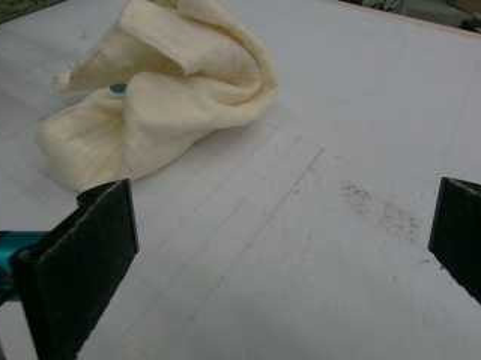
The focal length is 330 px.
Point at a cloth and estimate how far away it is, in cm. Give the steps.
Pixel: (161, 96)
Edge pixels: (38, 140), (247, 31)
Size in pixels = sqrt((247 - 38)^2 + (140 - 31)^2) = 236 px
Physical size: about 14.9 cm
Depth = focal length * physical size / size in pixels = 330 * 14.9 / 236 = 20.8 cm
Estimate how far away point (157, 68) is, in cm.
21.0
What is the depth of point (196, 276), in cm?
16.7
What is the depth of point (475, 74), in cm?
30.7
